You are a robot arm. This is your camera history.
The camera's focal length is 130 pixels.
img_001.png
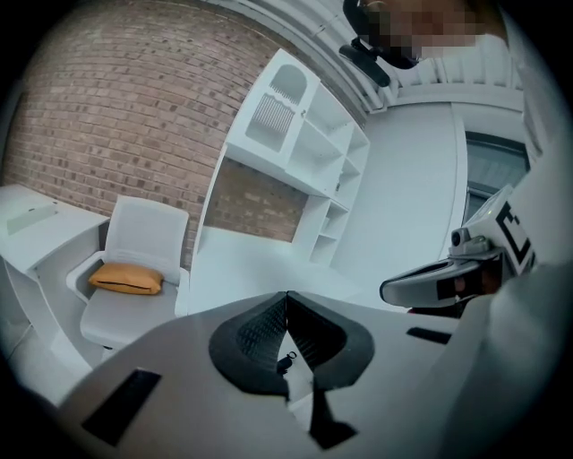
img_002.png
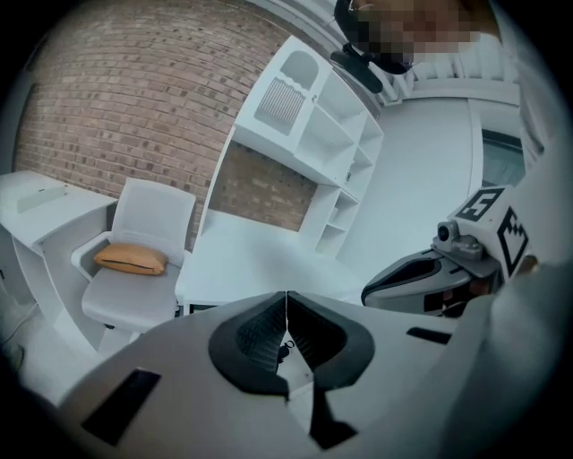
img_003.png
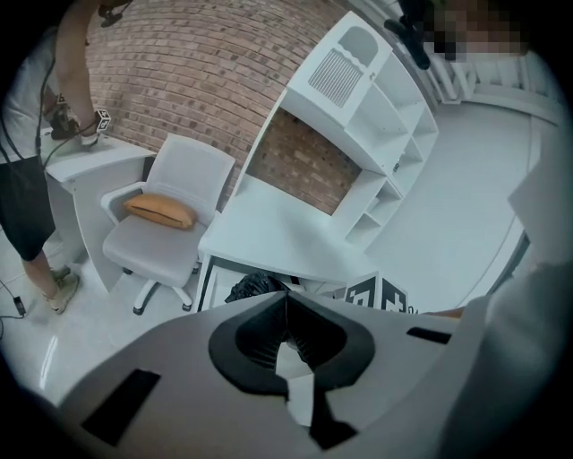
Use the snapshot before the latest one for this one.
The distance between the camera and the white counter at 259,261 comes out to fifty-six centimetres.
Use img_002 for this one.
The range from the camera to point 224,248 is fifty-three centimetres.
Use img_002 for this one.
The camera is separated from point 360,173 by ninety-eight centimetres.
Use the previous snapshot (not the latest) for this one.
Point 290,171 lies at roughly ninety-five centimetres from the camera.
